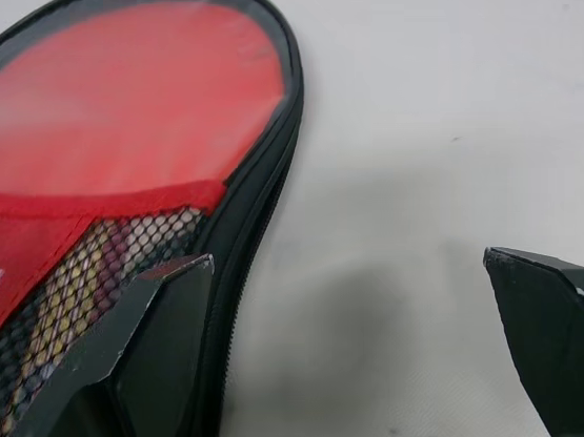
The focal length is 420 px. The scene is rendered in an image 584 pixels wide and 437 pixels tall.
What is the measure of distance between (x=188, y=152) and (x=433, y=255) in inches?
3.51

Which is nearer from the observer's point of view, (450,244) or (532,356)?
(532,356)

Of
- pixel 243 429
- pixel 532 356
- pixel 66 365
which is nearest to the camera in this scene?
pixel 66 365

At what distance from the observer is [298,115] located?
164 millimetres

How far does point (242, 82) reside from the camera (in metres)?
0.177

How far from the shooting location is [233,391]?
0.120 m

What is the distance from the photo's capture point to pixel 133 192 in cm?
15.1

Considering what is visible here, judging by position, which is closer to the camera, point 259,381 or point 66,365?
point 66,365

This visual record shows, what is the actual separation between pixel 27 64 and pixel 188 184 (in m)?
0.138

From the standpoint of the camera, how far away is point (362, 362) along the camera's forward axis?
12.0cm

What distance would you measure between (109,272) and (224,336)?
0.042 meters

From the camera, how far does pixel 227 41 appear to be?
19.3cm

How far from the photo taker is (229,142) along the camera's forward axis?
142 mm

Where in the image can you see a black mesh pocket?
(68, 283)

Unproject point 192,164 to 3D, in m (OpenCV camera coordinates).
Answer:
(-0.034, -0.019, 0.143)

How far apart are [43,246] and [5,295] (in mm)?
18

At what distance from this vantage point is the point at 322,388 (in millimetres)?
117

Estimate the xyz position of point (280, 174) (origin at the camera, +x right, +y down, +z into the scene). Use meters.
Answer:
(-0.004, -0.016, 0.152)
